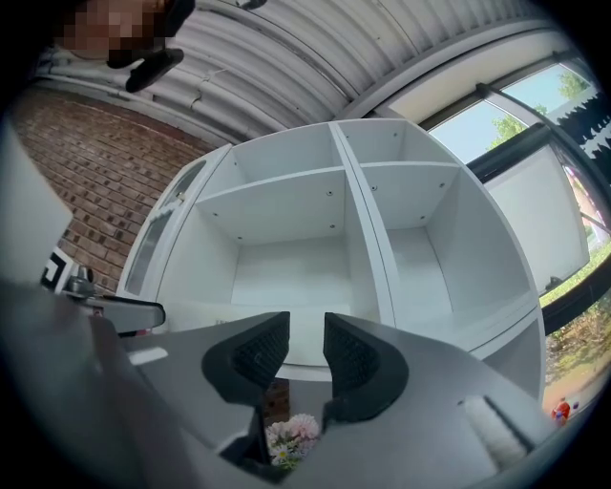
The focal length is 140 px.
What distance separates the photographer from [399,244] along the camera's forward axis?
0.407 metres

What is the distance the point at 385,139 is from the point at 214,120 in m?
1.180

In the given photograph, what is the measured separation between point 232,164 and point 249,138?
649mm

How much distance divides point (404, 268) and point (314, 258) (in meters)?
0.270

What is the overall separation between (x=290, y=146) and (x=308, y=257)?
1.355 ft

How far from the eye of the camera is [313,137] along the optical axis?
0.450 metres

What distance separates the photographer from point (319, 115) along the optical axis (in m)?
1.092

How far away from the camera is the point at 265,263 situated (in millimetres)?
457

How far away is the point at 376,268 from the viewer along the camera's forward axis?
15.7 centimetres

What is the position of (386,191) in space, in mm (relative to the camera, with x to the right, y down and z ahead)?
(179, -117, 296)

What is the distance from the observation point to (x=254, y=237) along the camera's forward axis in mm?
456

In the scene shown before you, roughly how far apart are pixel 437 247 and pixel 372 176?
0.315 m

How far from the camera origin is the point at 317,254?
0.436m

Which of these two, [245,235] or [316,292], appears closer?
[316,292]

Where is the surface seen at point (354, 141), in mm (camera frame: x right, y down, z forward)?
(170, -367, 448)

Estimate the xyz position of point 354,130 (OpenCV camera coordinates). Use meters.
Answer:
(0.162, -0.390, 0.413)

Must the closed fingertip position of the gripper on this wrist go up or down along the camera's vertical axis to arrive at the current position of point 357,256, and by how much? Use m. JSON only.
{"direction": "up", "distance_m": 0.029}

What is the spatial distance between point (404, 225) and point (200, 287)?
0.617 meters

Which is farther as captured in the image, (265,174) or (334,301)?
(265,174)

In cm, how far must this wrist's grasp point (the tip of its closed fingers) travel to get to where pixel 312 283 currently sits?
29.9

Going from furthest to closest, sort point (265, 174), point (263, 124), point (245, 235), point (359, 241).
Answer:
point (263, 124), point (265, 174), point (245, 235), point (359, 241)

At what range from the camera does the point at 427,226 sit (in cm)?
39.4

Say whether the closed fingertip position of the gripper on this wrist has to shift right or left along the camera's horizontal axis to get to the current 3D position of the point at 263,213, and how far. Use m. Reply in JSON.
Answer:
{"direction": "left", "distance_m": 0.106}

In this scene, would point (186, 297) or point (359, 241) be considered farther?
point (186, 297)

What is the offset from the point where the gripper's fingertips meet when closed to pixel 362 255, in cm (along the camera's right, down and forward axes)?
(8.8, -3.4, 9.9)

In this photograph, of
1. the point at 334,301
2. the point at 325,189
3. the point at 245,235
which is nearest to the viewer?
the point at 325,189

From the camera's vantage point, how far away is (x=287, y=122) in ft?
3.769
